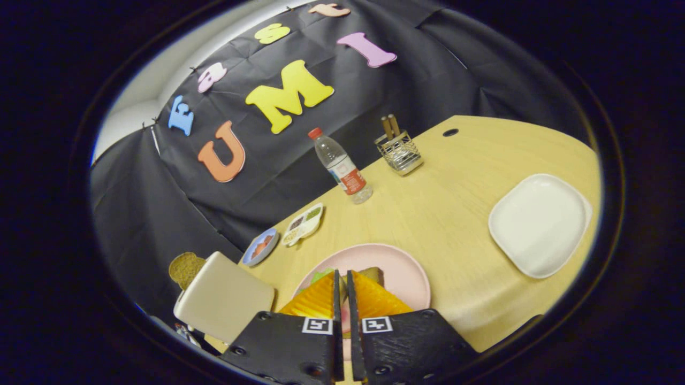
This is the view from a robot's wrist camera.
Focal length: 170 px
- measured distance the white divided dish at pixel x=303, y=224 to the pink plate at pixel x=401, y=267 (m): 0.389
- depth of the cream toaster at pixel x=225, y=299 (m): 0.171
- the pink plate at pixel x=401, y=267 camera range (m): 0.188
- the spot at pixel x=365, y=253 depth from viewpoint (m): 0.245
- depth to the spot at pixel x=441, y=147 (m): 0.421
- the spot at pixel x=300, y=214 distance from lens (m): 0.605
